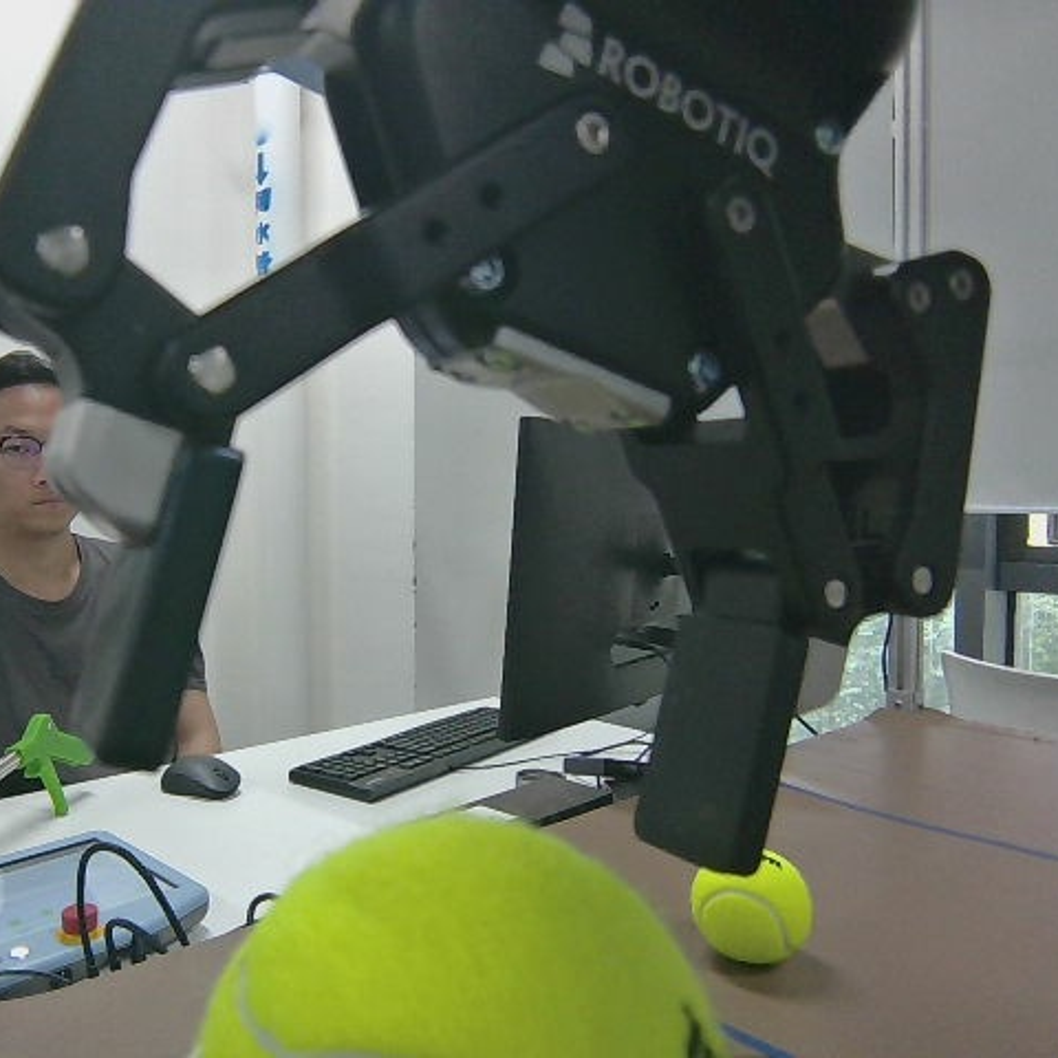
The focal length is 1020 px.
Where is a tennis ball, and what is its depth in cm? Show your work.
Pixel: (750, 915)
Edge pixels: (698, 927), (809, 895)
Apparent size = √((809 - 698)² + (927 - 895)²) = 116 px
True size ≈ 6.7 cm
Depth = focal length · true size / apparent size = 1020 · 6.7 / 116 = 58.9 cm
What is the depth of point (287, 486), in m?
2.581
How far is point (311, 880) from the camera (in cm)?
13.5
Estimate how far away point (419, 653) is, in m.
2.411
